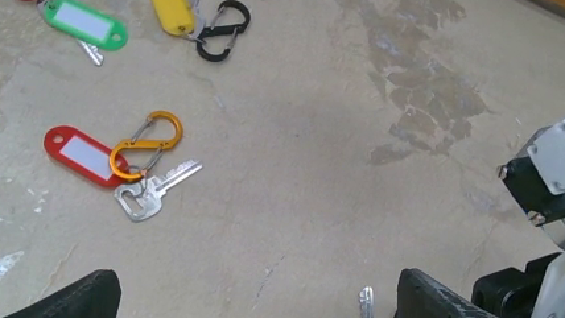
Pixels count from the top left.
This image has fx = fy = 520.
If your eyes travel down the frame, which of the red tag at x=81, y=155 or the yellow tag at x=169, y=3 is the final one they meet?

the red tag

Suppose the yellow tag at x=169, y=3 is centered in the frame; which way should the camera turn to center the red tag at x=81, y=155 instead, left or right?

left

If a printer prints this photo starting from its top edge, which of the loose key at x=157, y=193 or the black clip at x=221, y=29 gets printed first?

the black clip

Suppose a bug flipped the camera feed horizontally. Would the black clip at x=221, y=29 then show up to the left or right of the green tag at x=85, y=21?

left

Suppose the image is cut down the middle and the two halves trade places. Would the red tag at x=81, y=155 then sit in the left-hand half?

no

